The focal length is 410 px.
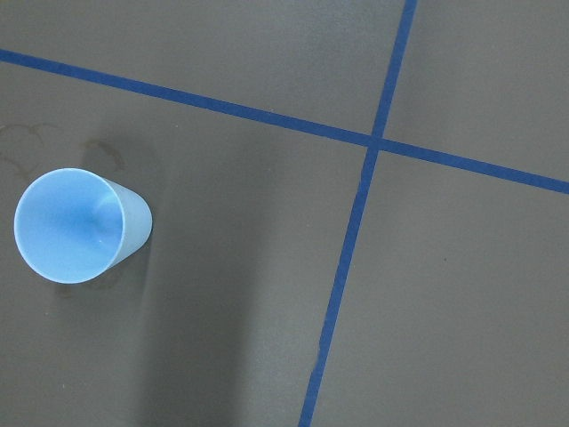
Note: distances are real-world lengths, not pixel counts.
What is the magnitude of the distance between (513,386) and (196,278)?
0.289 m

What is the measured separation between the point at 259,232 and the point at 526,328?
244 mm

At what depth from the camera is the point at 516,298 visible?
0.350 m

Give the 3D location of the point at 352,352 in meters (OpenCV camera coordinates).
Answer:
(0.059, 0.122, 0.354)

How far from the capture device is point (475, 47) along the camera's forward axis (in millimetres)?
349

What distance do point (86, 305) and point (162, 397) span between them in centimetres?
10.4

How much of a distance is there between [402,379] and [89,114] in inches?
13.99

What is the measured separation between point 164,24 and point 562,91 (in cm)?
34.6

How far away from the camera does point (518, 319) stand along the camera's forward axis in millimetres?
351

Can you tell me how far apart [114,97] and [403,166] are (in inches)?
10.11

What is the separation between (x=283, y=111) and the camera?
0.353 m

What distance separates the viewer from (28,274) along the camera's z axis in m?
0.360

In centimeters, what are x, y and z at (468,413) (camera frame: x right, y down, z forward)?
(15.8, 17.4, 35.3)

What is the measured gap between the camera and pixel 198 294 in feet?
1.169

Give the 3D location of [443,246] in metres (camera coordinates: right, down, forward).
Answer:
(0.136, 0.030, 0.351)

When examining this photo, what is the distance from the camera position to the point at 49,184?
288mm

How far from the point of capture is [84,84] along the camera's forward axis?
0.356 meters

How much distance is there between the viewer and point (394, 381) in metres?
0.354
